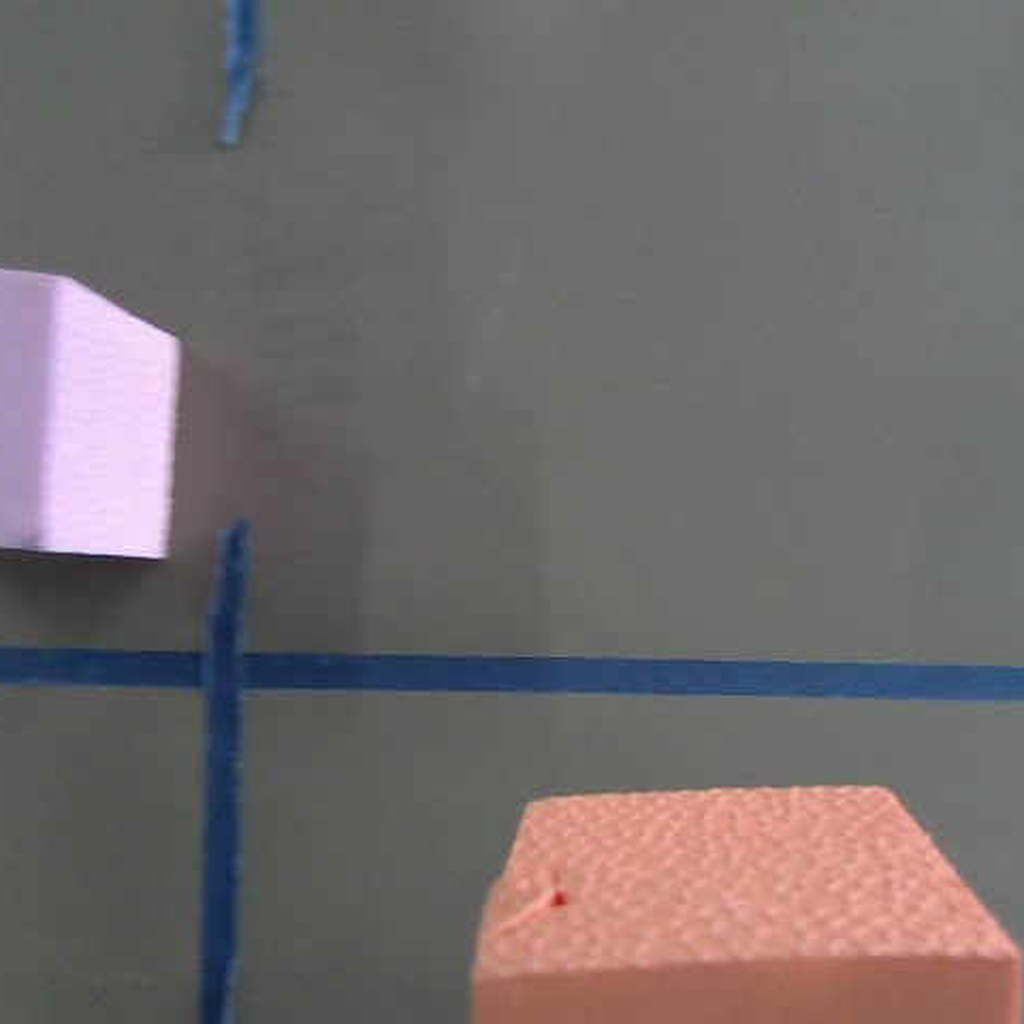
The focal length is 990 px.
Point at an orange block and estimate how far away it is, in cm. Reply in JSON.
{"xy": [739, 907], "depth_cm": 10.4}
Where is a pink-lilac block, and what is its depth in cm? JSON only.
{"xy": [67, 417], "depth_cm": 21.7}
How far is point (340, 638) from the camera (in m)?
0.27
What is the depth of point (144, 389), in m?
0.25
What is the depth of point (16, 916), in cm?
26.0
